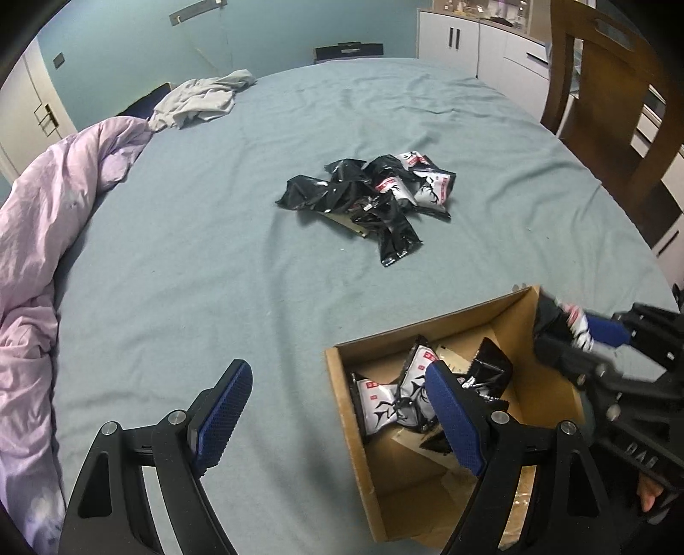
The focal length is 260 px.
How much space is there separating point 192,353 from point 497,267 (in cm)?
33.7

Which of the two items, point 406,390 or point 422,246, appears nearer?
point 406,390

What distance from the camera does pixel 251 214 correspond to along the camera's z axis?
30.9 cm

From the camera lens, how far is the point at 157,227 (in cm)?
32.0

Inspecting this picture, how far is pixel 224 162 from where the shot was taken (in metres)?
0.377

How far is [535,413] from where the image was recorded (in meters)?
0.173

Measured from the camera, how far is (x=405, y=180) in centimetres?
27.9

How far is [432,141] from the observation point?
1.189 ft

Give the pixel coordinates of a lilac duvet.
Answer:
(47, 239)

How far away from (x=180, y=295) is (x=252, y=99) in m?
0.561

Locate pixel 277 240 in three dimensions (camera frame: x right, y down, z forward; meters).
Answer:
(-0.070, -0.057, 0.285)

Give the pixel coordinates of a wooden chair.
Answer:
(611, 90)

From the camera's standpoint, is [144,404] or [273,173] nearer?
[144,404]

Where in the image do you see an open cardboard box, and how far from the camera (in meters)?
[342,410], 0.136 meters

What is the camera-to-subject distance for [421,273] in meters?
0.259

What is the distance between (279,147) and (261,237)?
19.3 cm

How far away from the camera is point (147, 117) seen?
552 millimetres

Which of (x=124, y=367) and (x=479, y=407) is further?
(x=124, y=367)

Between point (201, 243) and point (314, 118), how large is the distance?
32.1cm

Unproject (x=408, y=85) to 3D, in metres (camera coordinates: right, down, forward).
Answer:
(0.171, -0.517, 0.497)
